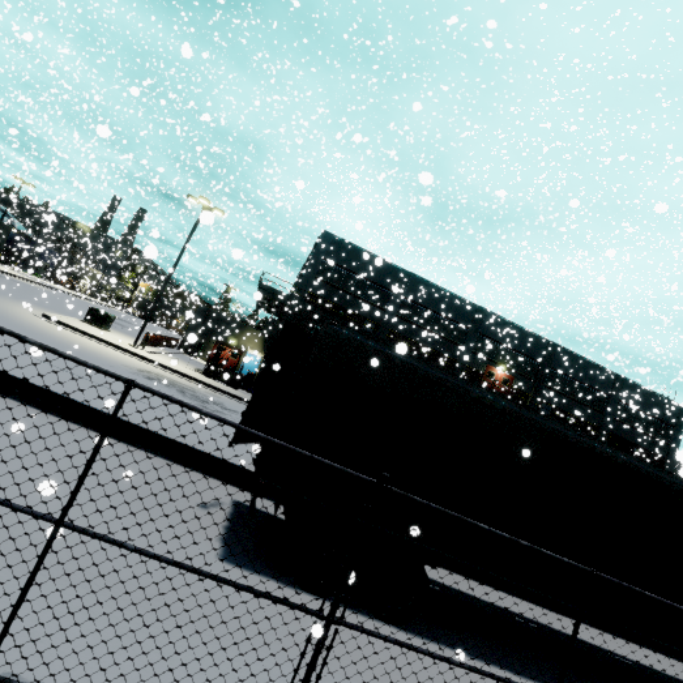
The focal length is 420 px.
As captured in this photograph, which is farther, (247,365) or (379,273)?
(247,365)

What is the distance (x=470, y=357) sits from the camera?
3919cm

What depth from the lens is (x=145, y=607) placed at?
15.1 feet

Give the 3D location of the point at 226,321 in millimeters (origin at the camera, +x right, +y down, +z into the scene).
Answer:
(-11808, -2151, 42425)

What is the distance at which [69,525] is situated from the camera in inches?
115

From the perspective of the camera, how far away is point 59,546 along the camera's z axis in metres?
5.04

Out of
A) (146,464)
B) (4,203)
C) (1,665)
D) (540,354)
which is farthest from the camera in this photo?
(4,203)

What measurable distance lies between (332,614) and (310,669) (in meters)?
0.40

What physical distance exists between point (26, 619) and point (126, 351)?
21.3m

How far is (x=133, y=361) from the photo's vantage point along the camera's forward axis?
69.7 feet

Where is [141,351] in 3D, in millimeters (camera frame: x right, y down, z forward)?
(-11739, 529, 24283)

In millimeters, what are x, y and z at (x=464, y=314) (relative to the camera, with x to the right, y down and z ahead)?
(11391, -2708, 39174)

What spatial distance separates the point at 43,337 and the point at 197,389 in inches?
279

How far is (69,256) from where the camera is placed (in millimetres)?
77498

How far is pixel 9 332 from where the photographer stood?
284 centimetres

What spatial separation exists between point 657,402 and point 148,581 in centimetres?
5109

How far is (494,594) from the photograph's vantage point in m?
10.7

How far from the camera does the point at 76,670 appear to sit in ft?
10.5

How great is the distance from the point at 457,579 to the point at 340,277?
94.7 ft

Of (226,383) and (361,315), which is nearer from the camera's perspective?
(226,383)

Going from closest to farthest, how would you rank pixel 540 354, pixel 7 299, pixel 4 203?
pixel 7 299 < pixel 540 354 < pixel 4 203

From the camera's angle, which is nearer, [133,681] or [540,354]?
[133,681]

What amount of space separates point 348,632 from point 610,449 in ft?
17.7
